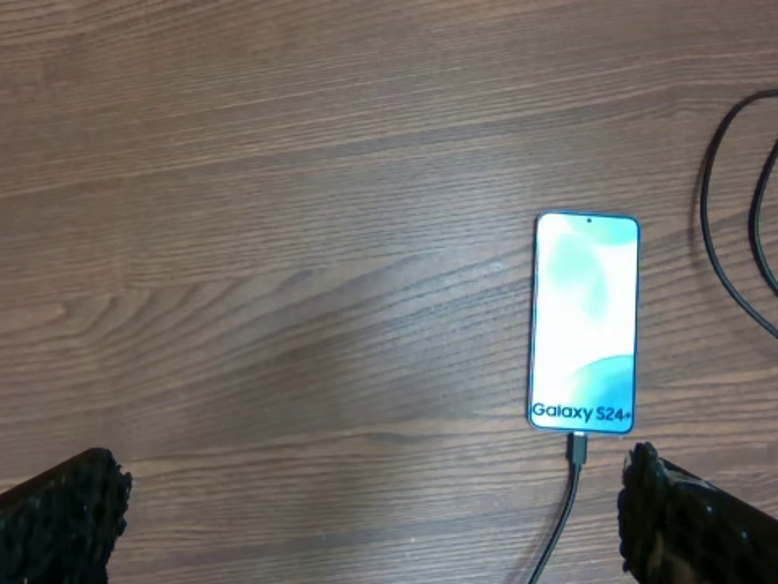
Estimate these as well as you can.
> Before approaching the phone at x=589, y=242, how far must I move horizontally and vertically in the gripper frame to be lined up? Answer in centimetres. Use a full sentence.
In the gripper frame, pointing the fingers straight at the phone at x=589, y=242 calls for a shift of 15.4 centimetres right and 6.5 centimetres down.
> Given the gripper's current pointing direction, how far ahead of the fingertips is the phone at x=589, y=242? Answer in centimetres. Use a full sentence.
The fingertips would come level with the phone after a forward move of 29.3 centimetres.
